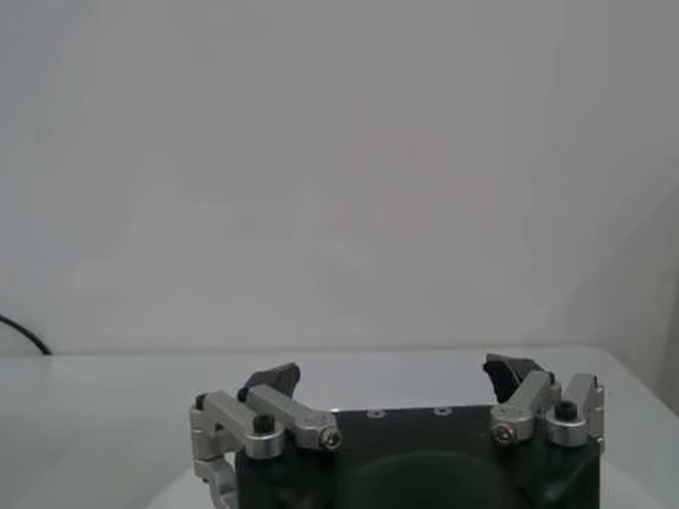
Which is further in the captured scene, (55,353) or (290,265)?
(55,353)

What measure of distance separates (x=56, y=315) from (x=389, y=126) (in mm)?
506

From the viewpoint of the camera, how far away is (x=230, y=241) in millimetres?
578

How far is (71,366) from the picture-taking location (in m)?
0.604

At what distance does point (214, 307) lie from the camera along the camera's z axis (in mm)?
603

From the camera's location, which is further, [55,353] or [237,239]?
[55,353]

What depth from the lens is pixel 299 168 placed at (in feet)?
1.784

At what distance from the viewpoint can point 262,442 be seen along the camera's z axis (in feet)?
0.462

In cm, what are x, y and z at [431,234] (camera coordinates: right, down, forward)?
(11.0, -2.3, 54.3)

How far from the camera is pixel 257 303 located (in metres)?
0.594

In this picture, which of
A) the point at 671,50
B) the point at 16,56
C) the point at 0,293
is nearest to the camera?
the point at 671,50

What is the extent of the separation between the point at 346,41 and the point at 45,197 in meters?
0.417

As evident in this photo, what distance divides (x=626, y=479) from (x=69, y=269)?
64.5 centimetres

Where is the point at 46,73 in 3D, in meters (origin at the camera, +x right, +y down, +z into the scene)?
(-0.338, -0.210, 0.555)

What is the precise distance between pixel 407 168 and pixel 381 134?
4.8 centimetres

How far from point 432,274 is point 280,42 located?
0.315 metres

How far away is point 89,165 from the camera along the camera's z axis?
57.6 cm

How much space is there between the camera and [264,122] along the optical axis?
536 millimetres

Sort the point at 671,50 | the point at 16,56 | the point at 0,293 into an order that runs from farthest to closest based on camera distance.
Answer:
the point at 0,293, the point at 16,56, the point at 671,50

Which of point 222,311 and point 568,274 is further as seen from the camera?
point 222,311

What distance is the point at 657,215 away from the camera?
1.645 ft

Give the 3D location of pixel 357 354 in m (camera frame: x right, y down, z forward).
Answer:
(0.024, 0.126, 0.577)

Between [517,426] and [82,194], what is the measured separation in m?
0.595
